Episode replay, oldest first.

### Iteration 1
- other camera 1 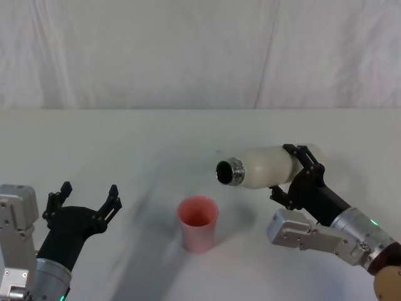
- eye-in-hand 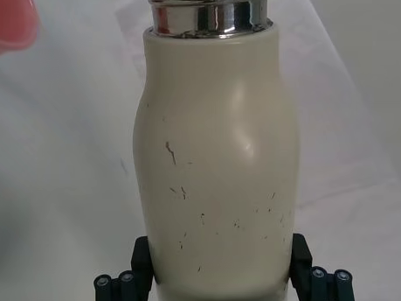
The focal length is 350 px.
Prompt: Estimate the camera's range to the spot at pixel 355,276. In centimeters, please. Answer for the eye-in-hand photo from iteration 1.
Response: approx. 51.0cm

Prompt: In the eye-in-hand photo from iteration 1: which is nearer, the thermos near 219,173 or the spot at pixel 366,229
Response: the thermos near 219,173


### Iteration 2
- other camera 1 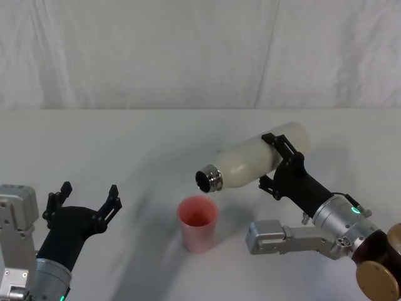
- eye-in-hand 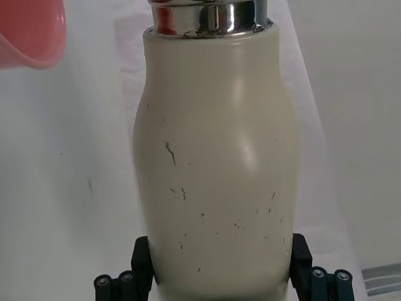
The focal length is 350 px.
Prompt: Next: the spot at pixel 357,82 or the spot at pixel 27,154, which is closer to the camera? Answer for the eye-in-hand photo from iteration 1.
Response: the spot at pixel 27,154

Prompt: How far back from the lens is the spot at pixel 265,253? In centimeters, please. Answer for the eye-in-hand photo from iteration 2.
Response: approx. 14.6cm

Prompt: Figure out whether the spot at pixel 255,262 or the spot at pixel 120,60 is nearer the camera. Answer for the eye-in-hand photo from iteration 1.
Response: the spot at pixel 255,262

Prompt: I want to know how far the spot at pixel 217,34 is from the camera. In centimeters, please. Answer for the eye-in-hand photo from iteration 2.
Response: approx. 10.9cm

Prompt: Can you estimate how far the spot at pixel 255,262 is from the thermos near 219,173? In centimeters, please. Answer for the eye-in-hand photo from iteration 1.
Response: approx. 4.7cm

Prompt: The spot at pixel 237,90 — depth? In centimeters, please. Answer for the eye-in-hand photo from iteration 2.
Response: approx. 11.6cm

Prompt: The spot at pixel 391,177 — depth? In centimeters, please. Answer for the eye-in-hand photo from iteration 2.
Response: approx. 73.5cm

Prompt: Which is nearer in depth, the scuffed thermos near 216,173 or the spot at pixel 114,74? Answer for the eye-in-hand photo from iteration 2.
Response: the scuffed thermos near 216,173

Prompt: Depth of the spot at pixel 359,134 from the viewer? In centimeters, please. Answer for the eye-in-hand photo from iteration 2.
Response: approx. 74.7cm

